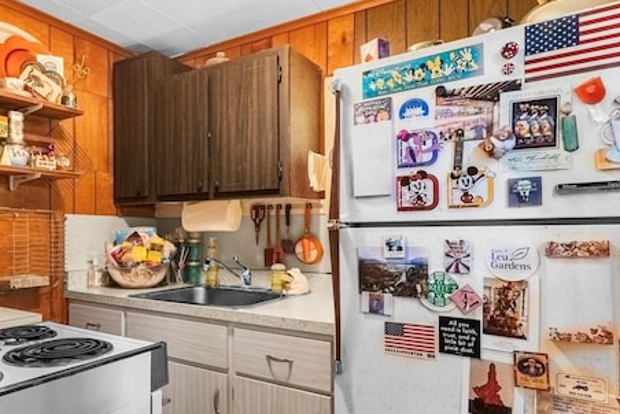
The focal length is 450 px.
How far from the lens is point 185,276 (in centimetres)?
255

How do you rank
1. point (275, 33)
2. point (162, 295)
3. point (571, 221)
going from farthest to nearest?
point (275, 33) > point (162, 295) > point (571, 221)

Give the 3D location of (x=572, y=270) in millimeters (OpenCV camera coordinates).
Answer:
(579, 145, 1070)

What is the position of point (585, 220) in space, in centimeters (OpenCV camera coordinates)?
(60, 3, 107)

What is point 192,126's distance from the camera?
2.34m

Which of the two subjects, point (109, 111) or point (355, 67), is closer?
point (355, 67)

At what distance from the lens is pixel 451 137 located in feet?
3.98

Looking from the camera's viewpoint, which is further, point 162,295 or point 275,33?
point 275,33

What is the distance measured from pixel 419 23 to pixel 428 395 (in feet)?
5.54

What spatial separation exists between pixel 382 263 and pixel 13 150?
1.73 metres

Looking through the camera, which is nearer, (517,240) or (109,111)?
(517,240)

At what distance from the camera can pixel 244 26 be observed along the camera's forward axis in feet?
8.14

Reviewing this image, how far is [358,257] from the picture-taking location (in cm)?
133

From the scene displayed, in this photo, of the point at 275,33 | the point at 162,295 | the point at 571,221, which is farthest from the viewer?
the point at 275,33

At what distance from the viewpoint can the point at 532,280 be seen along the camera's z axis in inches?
43.5

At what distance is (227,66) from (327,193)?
2.63 feet

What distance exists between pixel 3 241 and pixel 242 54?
161 centimetres

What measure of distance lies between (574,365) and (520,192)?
402 mm

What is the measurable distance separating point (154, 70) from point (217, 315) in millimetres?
1482

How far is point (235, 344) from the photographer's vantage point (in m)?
1.70

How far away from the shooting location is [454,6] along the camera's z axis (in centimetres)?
215

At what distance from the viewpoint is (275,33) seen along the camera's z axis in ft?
8.27

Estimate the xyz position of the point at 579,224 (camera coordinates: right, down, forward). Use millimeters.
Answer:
(589, 41, 1070)
